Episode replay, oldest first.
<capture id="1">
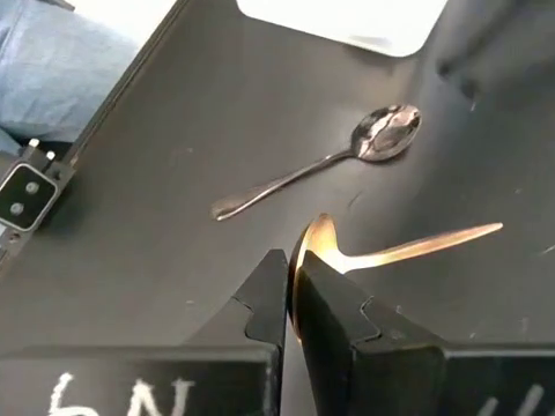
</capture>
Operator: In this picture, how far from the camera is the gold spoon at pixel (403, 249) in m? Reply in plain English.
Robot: The scene depth at the gold spoon at pixel (403, 249) is 0.269 meters.
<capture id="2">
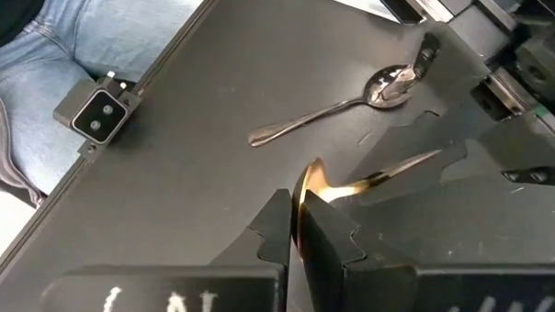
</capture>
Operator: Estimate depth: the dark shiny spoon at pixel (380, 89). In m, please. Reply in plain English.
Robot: The camera is separated from the dark shiny spoon at pixel (380, 89) by 0.280 meters.
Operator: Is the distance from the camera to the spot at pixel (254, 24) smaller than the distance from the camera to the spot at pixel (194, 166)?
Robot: nope
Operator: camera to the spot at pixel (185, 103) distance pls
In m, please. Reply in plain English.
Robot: From the look of it, the spot at pixel (185, 103) is 0.310 meters from the camera.
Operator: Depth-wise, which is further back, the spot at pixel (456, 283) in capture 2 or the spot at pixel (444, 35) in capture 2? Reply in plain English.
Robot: From the camera's viewpoint, the farther of the spot at pixel (456, 283) in capture 2 and the spot at pixel (444, 35) in capture 2 is the spot at pixel (444, 35) in capture 2.
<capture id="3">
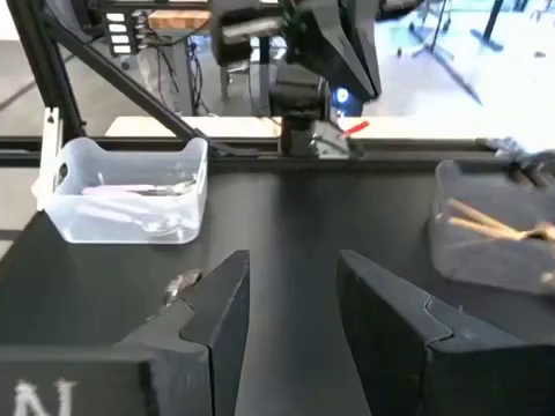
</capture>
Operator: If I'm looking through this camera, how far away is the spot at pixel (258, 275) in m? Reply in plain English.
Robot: Looking through the camera, the spot at pixel (258, 275) is about 0.440 meters away.
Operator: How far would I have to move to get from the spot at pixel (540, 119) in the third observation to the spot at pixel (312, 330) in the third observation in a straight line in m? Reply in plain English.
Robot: Between the spot at pixel (540, 119) in the third observation and the spot at pixel (312, 330) in the third observation, the distance is 2.910 meters.
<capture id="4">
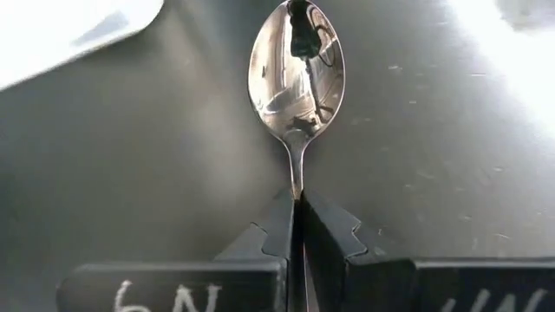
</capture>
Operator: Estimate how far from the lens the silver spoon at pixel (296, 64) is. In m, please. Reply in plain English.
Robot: The range from the camera to the silver spoon at pixel (296, 64) is 0.114 meters.
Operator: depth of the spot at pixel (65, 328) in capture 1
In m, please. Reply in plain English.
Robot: The spot at pixel (65, 328) in capture 1 appears at a camera distance of 0.266 meters.
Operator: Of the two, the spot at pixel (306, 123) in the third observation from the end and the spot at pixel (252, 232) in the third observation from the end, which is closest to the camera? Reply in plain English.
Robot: Of the spot at pixel (306, 123) in the third observation from the end and the spot at pixel (252, 232) in the third observation from the end, the camera is closer to the spot at pixel (252, 232) in the third observation from the end.
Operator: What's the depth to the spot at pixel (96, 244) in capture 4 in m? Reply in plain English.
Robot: Relative to the camera, the spot at pixel (96, 244) in capture 4 sits at a depth of 0.140 meters.
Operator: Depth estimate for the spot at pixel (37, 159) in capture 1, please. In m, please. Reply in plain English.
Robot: From the lens, the spot at pixel (37, 159) in capture 1 is about 0.281 meters away.
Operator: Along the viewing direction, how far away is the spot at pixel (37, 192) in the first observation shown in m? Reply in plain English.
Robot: Seen from the camera, the spot at pixel (37, 192) in the first observation shown lies at a depth of 0.279 meters.
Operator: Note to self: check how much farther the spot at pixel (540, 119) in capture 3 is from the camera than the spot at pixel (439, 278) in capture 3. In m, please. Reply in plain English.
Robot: Along the viewing axis, the spot at pixel (540, 119) in capture 3 lies beyond the spot at pixel (439, 278) in capture 3 by 2.151 meters.
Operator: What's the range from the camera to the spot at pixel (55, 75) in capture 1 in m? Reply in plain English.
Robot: From the look of it, the spot at pixel (55, 75) in capture 1 is 0.568 meters from the camera.
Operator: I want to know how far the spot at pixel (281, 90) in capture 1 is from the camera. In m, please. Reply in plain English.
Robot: The spot at pixel (281, 90) in capture 1 has a depth from the camera of 0.324 meters.
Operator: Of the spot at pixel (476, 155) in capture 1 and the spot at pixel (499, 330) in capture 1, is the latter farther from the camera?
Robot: nope
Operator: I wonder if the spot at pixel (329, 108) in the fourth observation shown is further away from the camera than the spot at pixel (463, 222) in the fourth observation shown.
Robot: nope
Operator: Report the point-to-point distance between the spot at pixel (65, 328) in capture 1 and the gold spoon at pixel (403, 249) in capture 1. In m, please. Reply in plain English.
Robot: The actual distance between the spot at pixel (65, 328) in capture 1 and the gold spoon at pixel (403, 249) in capture 1 is close to 0.250 meters.
